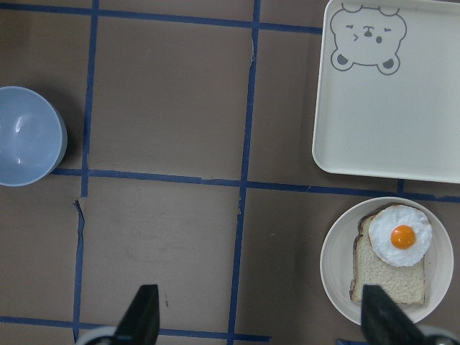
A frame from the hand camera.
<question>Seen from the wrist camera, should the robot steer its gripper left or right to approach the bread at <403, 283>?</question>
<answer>Right</answer>
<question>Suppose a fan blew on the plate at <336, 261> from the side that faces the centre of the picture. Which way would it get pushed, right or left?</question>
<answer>Right</answer>
